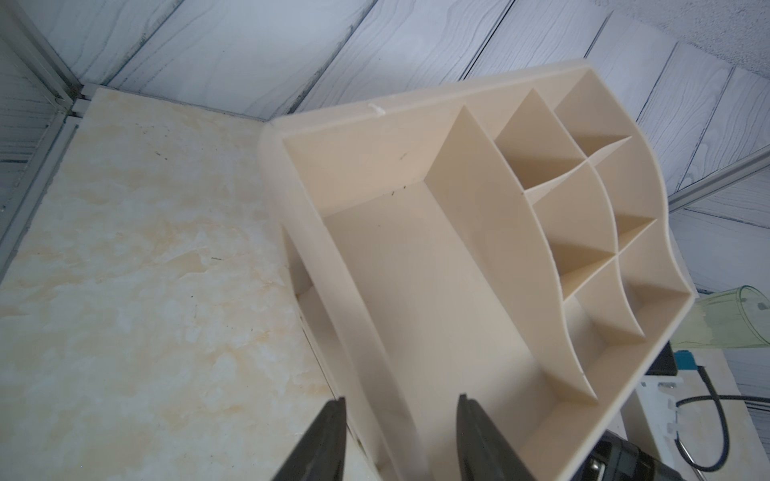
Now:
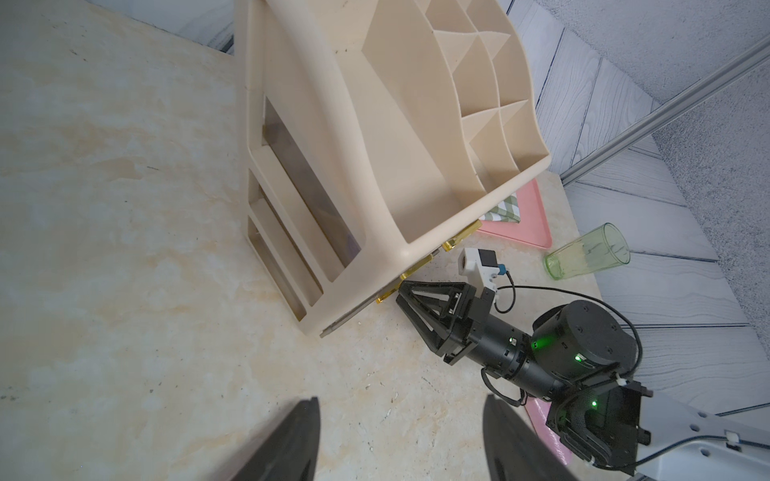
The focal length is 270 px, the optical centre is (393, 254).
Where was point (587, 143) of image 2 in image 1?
[704, 165]
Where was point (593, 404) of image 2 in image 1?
out of view
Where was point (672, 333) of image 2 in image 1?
out of view
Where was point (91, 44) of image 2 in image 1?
[172, 143]
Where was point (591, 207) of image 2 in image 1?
[710, 244]
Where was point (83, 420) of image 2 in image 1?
out of view
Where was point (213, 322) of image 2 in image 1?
[264, 423]
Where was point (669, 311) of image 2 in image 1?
out of view
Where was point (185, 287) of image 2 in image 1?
[239, 384]
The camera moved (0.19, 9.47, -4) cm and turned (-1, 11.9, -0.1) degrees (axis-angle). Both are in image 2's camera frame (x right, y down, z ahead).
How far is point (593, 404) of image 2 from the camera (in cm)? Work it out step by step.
Match in image 1: out of view, so can't triangulate
Depth by eye ≈ 26.5 cm
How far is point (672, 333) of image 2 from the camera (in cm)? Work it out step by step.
Match in image 1: out of view, so can't triangulate
Depth by eye ≈ 62.1 cm
